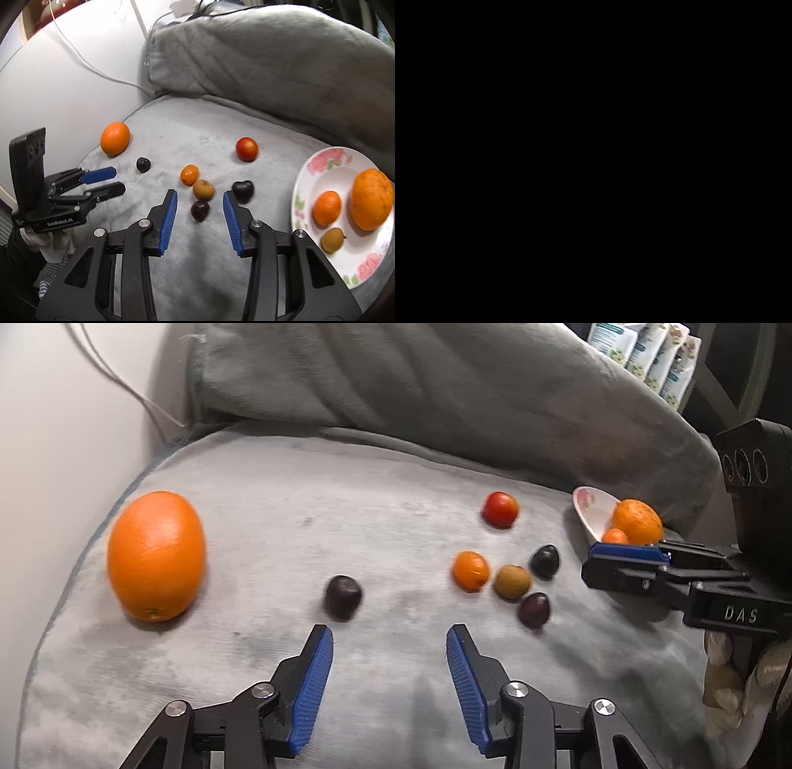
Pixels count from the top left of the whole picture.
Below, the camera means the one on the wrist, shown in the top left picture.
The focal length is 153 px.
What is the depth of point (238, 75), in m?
0.228
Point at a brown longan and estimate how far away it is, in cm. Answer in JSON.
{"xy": [203, 189], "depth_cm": 17.7}
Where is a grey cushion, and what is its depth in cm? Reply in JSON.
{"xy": [197, 138], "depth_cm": 26.4}
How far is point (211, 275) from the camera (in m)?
0.122
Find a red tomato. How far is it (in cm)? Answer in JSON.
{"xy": [247, 149], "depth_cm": 19.5}
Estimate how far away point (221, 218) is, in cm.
16.4
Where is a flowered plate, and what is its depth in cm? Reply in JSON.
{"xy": [321, 160], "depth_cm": 14.4}
